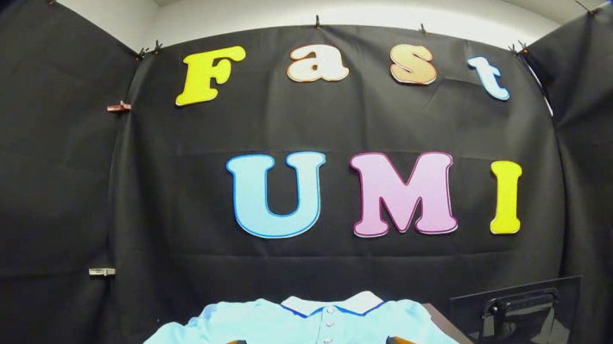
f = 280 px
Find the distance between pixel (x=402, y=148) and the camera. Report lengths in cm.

That's 93.2cm.

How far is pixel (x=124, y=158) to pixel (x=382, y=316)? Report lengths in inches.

Around 39.6in.

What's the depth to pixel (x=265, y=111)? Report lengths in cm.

Approximately 96.5cm.

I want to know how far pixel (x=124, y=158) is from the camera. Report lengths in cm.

About 89.3cm.

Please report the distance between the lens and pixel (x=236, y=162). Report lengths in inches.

The depth is 36.0in.

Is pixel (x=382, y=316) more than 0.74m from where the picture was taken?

Nope

